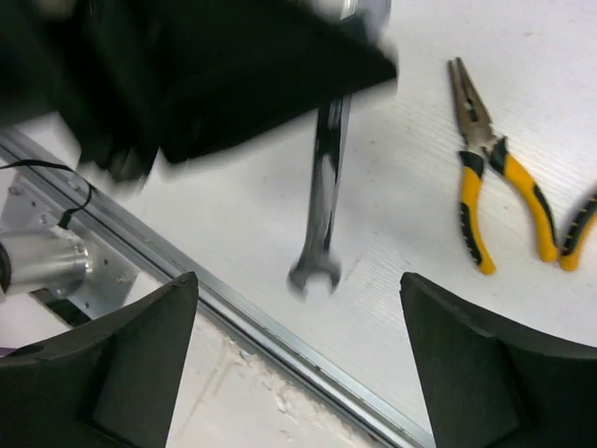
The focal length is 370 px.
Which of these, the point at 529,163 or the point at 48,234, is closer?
the point at 529,163

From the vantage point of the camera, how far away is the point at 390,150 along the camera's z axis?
30.0cm

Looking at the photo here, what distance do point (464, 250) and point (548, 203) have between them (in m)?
0.067

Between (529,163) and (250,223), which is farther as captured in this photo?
(250,223)

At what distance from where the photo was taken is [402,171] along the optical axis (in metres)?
0.299

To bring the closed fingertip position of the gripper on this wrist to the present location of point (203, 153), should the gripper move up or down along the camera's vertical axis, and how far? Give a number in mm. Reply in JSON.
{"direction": "up", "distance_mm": 49}

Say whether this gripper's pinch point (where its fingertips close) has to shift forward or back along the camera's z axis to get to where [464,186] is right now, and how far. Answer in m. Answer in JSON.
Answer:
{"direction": "forward", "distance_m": 0.128}

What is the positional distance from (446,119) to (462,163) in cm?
3.6

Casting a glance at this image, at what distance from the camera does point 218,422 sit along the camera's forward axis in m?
0.371

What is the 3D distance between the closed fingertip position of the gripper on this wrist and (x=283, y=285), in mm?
197

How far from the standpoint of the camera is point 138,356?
0.313ft

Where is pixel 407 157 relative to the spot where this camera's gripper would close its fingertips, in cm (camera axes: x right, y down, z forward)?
(8.6, -7.9, 14.8)

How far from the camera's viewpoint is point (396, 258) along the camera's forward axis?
308 mm

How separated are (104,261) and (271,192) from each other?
20.9 centimetres

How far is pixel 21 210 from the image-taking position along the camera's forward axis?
1.422ft

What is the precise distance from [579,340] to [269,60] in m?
0.301

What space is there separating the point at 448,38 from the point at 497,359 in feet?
0.902

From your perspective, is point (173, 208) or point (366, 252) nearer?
point (366, 252)

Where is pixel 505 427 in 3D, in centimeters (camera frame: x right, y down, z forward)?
(4.1, 4.1, 7.4)

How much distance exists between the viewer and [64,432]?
6.7cm

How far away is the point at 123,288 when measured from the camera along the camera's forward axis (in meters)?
0.391

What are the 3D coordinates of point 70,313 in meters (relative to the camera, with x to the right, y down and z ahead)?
(-0.273, 0.102, 0.426)

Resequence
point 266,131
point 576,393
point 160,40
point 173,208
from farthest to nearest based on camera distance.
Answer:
point 173,208
point 266,131
point 160,40
point 576,393

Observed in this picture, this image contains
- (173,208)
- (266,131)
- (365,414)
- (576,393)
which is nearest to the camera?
(576,393)

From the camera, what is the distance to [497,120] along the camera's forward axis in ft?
0.900

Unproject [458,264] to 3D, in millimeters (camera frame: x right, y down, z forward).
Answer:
(125, 30, 293)

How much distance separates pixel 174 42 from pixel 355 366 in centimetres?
29.6
